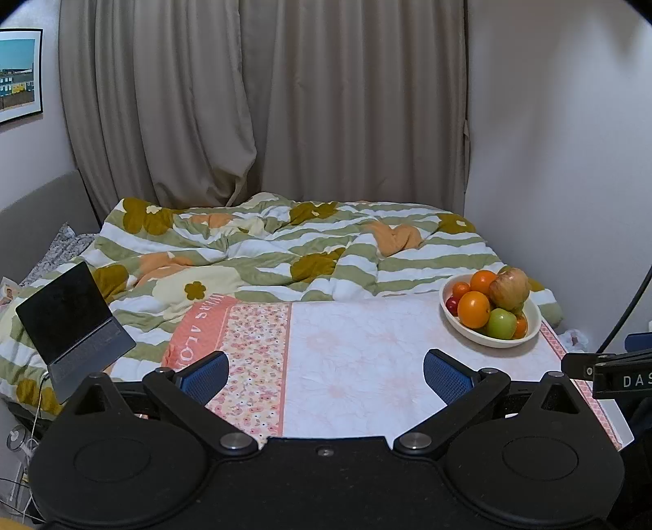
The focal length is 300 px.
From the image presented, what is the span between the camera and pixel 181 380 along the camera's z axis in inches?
4.04

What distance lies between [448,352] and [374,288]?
473 millimetres

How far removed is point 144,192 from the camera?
4.491 ft

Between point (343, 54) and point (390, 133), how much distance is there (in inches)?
19.09

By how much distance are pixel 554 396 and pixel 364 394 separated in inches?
12.75

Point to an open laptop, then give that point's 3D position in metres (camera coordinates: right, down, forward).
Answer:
[71,322], at (-0.776, 0.116, 0.683)

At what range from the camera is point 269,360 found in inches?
17.22

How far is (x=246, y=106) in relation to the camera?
119.6 centimetres

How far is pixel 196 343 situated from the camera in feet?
1.474

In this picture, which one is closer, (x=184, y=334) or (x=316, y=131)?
(x=184, y=334)

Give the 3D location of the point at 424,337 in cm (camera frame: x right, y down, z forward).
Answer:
(15.7, 8.5, 46.8)

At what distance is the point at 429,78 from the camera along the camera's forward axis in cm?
122.2

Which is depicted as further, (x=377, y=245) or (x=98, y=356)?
(x=377, y=245)

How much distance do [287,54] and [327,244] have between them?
952 mm

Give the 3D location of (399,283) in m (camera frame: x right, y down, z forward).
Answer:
(0.225, -0.004, 0.922)

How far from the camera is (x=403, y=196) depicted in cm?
163.0

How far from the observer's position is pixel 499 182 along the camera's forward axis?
1.153m

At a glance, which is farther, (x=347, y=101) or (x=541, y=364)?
(x=347, y=101)
